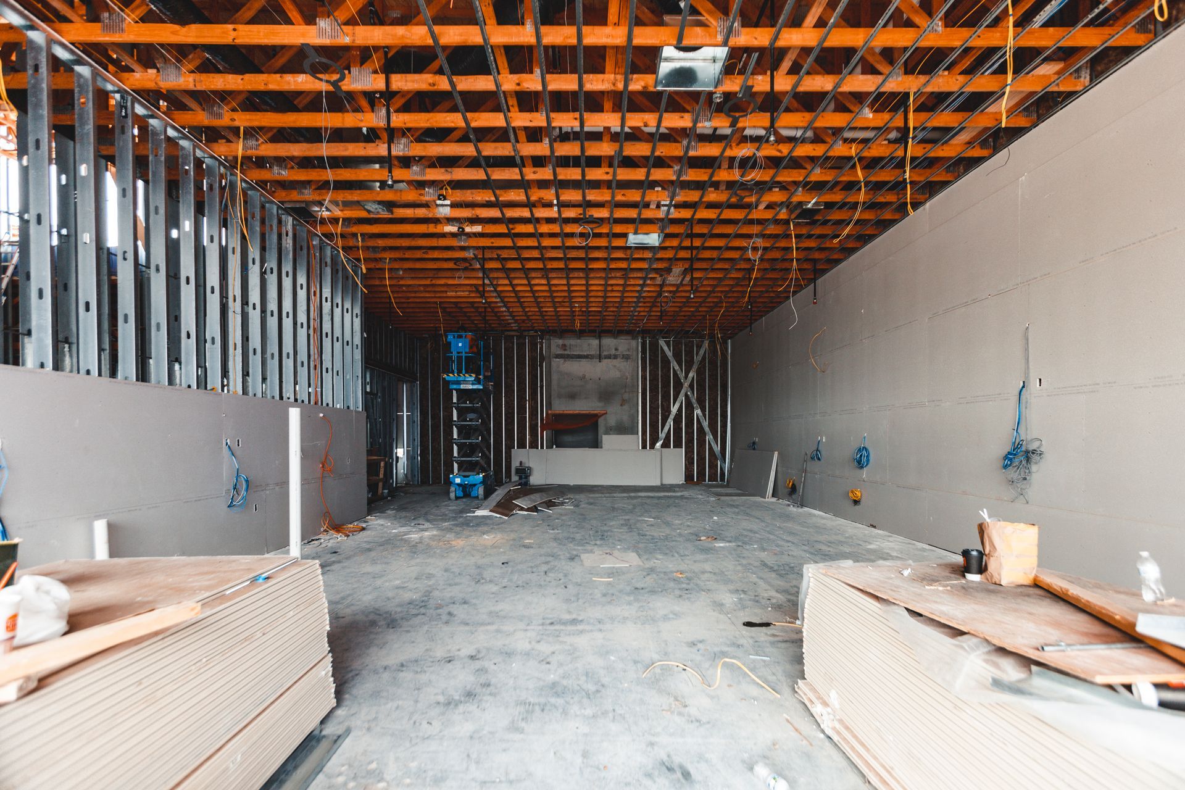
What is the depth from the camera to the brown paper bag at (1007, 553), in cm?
198.1
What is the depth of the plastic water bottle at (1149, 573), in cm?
161.7
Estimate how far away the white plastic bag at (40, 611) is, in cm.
124.5
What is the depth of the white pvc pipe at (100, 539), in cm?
337.1
